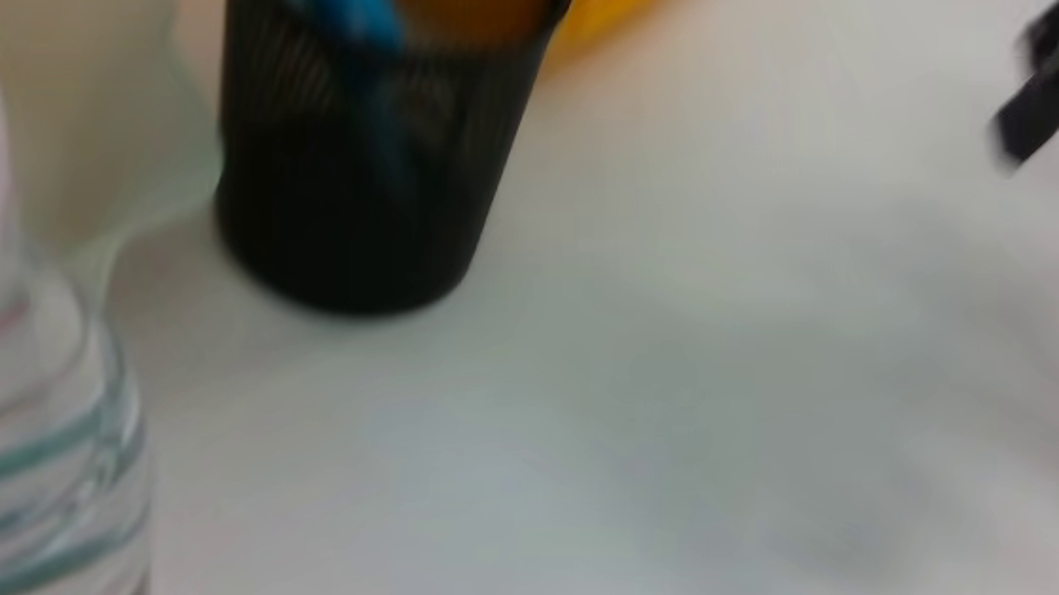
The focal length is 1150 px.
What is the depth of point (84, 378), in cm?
15.6
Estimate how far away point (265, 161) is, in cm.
29.5
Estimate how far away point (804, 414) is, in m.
0.348
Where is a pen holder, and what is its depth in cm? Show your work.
Pixel: (384, 125)
Endpoints: (221, 90), (528, 100)
Size in pixels = √((528 − 221)² + (100 − 90)²) = 307 px
True size ≈ 7.8 cm
Distance = focal length × true size ÷ size in pixels = 1150 × 7.8 ÷ 307 = 29.2 cm
